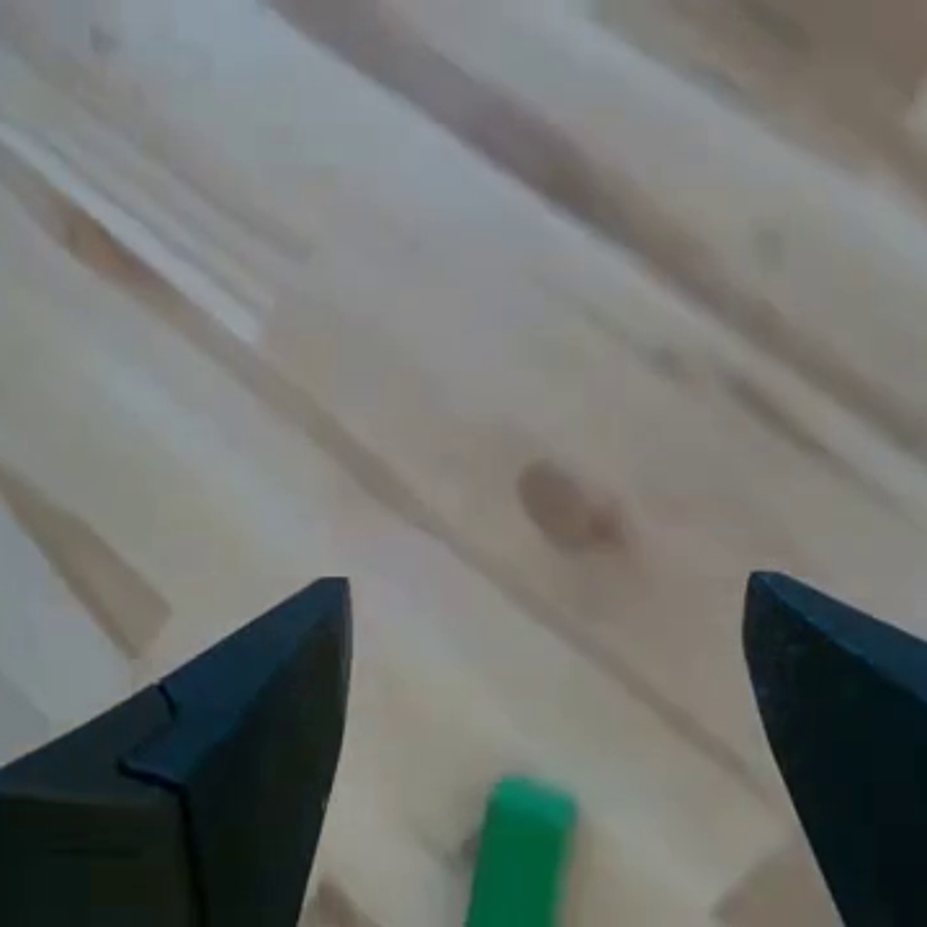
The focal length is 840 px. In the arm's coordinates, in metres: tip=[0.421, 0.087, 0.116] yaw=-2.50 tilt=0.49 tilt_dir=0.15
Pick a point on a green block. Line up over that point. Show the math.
Green block: pixel (516, 874)
Going straight down, the gripper lands at: (714, 481)
Error right in the image ≈ -0.049 m
Error up in the image ≈ -0.116 m
Image right, in the arm's axes = (cos(yaw), sin(yaw)) = (cos(-2.50), sin(-2.50)) = (-0.801, -0.598)
Image up, in the arm's axes = (-sin(yaw), cos(yaw)) = (0.598, -0.801)
Move = error right × image right + error up × image up = -0.049 × (-0.801, -0.598) + (-0.116) × (0.598, -0.801) = (-0.030, 0.122) m
Target = tip + move = (0.421, 0.087) + (-0.030, 0.122) = (0.391, 0.209) m
Distance to move = √((-0.030)² + 0.122²) = 0.126 m
Lined up before the move (within 0.02 m)? 0.126 ≥ 0.02, so no
